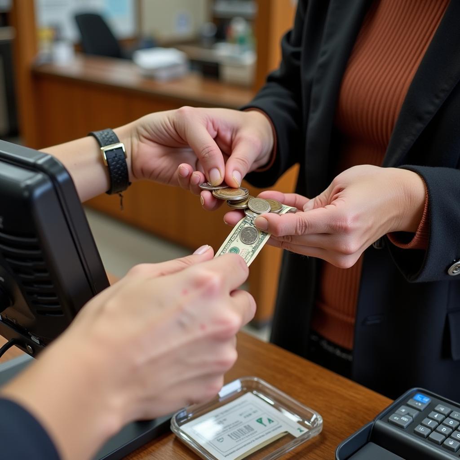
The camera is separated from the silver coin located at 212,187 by 73.0 centimeters.
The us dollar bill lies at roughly 69.6 centimeters from the camera.
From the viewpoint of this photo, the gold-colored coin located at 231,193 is 71.7 centimeters away.
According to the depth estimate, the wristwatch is 76.6 centimeters from the camera.
